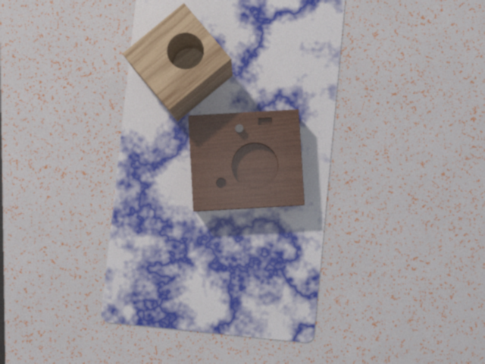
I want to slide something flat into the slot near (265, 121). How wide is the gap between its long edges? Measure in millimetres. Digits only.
7
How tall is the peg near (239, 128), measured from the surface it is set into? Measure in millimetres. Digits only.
9
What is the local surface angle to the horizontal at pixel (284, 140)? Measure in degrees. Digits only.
0
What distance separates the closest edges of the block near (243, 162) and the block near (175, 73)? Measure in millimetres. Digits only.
8
